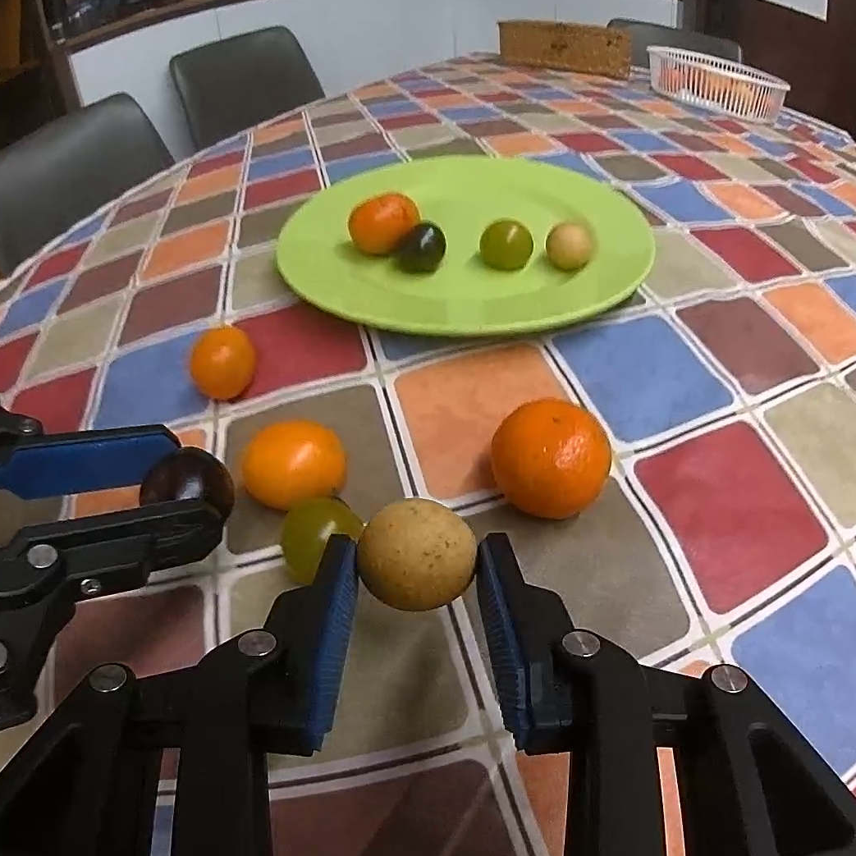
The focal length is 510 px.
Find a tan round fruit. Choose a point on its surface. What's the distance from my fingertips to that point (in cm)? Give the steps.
Where the fingertips would meet: at (421, 551), depth ~ 12.9 cm
Tan round fruit: at (416, 551), depth ~ 10.9 cm
Forward = object depth - fingertip depth = 10.9 - 12.9 = -2.0 cm
Right of the fingertips ~ -0.1 cm
Down from the fingertips ~ -0.6 cm
Straight-line distance = sqrt(forward**2 + right**2 + down**2) = sqrt((-2.0)**2 + (-0.1)**2 + (-0.6)**2) = 2.1 cm
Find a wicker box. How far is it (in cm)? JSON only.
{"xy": [543, 44], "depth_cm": 74.9}
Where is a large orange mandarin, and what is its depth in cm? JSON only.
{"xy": [379, 222], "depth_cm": 26.1}
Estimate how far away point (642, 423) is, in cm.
19.1
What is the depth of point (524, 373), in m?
0.216
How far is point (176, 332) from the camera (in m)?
0.262
